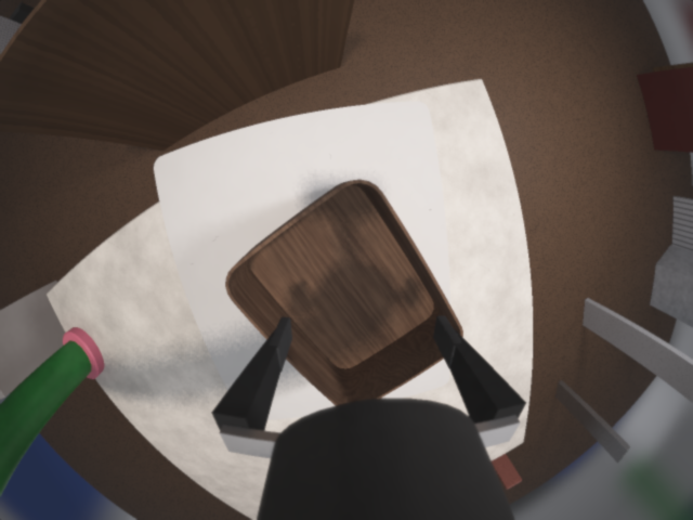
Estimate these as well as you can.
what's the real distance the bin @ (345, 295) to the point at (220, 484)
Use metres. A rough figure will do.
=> 0.52 metres.
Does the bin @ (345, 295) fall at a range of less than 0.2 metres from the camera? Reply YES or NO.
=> NO.
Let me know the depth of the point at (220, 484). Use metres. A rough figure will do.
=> 0.38 metres.
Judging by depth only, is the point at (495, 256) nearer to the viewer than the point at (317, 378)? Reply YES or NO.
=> NO.
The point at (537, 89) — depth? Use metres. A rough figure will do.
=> 0.87 metres.
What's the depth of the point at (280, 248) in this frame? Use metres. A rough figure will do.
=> 0.27 metres.
